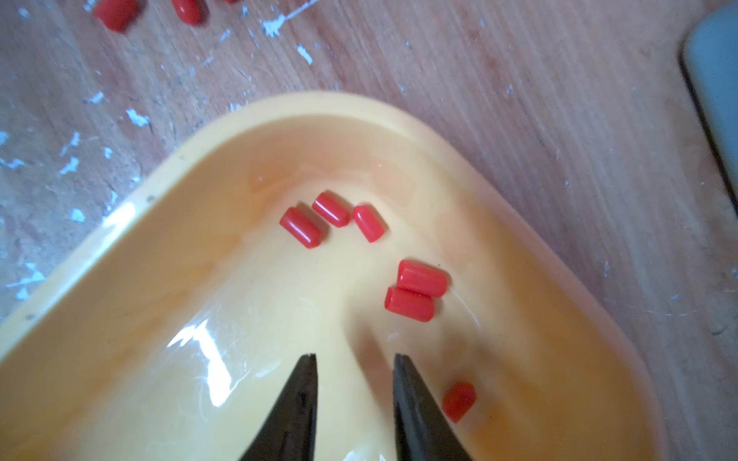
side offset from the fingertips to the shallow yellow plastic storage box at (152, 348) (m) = 0.10 left
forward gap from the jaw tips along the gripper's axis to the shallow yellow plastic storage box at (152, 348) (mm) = 20
